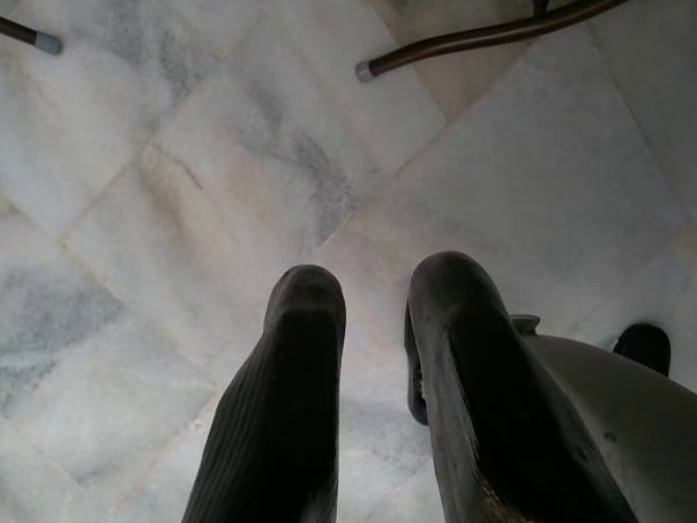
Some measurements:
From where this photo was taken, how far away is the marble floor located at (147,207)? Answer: 0.675 m.
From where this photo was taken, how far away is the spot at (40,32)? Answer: 0.656 m.
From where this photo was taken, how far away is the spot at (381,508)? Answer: 0.677 m.
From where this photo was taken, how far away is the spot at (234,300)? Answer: 0.674 m.
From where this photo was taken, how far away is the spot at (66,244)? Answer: 0.683 m.
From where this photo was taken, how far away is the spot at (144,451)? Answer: 0.696 m.
